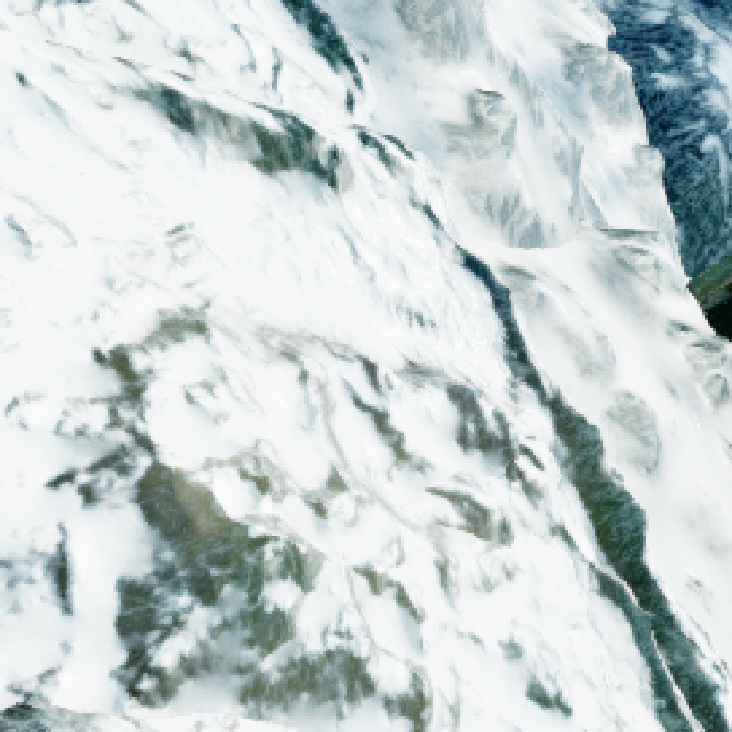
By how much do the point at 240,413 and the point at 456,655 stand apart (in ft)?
4.52

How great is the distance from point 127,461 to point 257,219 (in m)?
2.14

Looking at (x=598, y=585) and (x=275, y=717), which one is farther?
(x=598, y=585)

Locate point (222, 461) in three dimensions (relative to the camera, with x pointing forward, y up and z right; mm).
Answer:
(2743, -317, -469)

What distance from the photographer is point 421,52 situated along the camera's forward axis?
720cm

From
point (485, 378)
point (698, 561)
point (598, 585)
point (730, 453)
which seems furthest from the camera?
point (730, 453)

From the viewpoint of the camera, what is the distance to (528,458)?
5.06 metres

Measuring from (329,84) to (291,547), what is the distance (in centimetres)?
420

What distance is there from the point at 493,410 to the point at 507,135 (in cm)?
329

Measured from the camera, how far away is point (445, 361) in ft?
17.3

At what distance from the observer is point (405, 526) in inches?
143

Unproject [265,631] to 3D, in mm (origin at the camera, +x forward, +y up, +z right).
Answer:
(2529, -810, -309)

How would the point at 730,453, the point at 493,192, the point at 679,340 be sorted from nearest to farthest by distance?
the point at 493,192
the point at 730,453
the point at 679,340

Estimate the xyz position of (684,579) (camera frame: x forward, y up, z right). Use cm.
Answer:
(622, -157, 230)

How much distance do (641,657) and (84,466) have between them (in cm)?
388

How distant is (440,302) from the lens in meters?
5.57

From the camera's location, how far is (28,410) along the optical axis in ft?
7.92

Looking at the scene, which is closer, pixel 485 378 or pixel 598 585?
pixel 598 585

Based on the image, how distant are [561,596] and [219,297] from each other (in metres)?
2.46

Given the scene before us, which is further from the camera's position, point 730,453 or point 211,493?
point 730,453

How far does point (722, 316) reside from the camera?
958 cm

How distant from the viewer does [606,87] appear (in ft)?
37.8

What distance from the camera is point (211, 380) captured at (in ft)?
9.83
